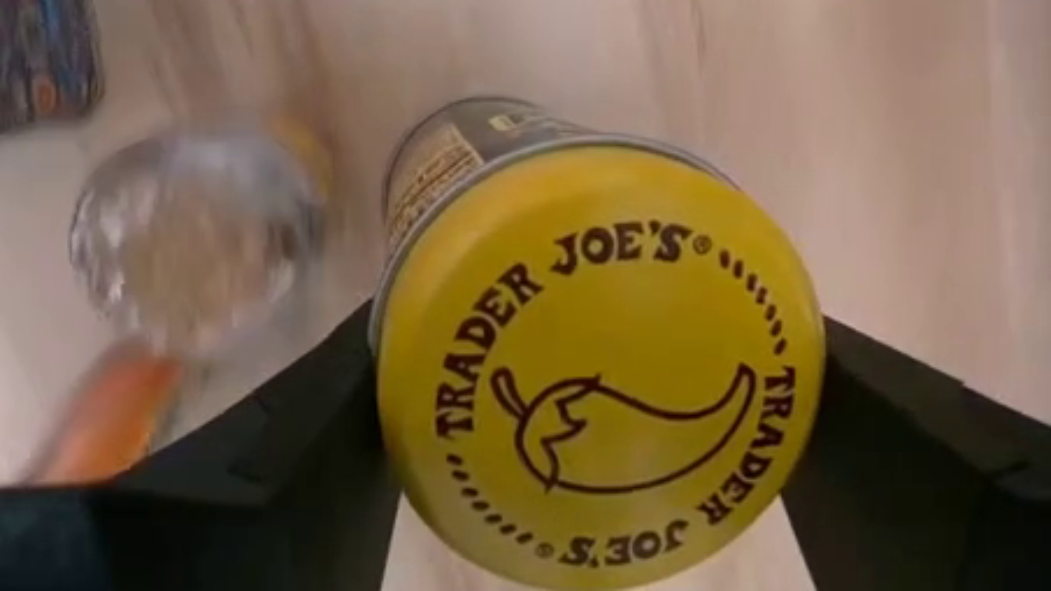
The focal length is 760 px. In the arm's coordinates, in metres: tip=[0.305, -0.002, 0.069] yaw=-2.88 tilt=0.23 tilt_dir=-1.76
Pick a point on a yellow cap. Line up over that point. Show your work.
Yellow cap: pixel (601, 338)
Going straight down, the gripper lands at: (587, 331)
Offset right in the image ~ -0.004 m
Offset up in the image ~ 0.011 m
Image right, in the arm's axes = (cos(yaw), sin(yaw)) = (cos(-2.88), sin(-2.88)) = (-0.966, -0.259)
Image up, in the arm's axes = (-sin(yaw), cos(yaw)) = (0.259, -0.966)
Move = offset right * image right + offset up * image up = -0.004 * (-0.966, -0.259) + 0.011 * (0.259, -0.966) = (0.007, -0.010) m
Goal = tip + move = (0.305, -0.002) + (0.007, -0.010) = (0.312, -0.012) m
Length of the move = sqrt(0.007**2 + (-0.010)**2) = 0.012 m
Lined up before moving (within 0.02 m)? 0.012 < 0.02, so yes
